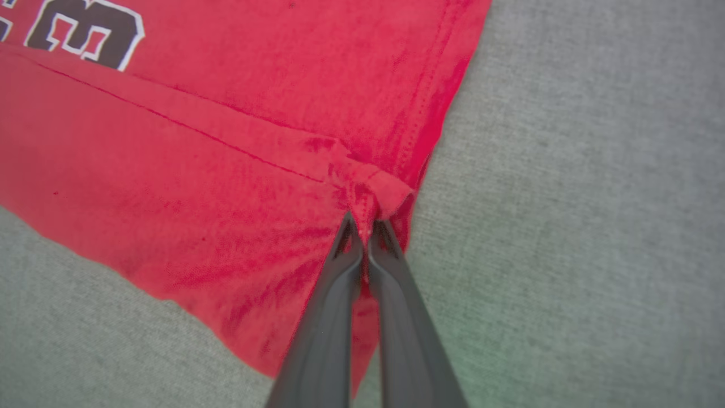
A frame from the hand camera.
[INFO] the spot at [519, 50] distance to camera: 4in
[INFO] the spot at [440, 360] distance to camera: 2in
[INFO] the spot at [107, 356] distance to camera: 4in
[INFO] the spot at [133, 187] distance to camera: 5in
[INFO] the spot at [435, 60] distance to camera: 4in
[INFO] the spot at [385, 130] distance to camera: 4in
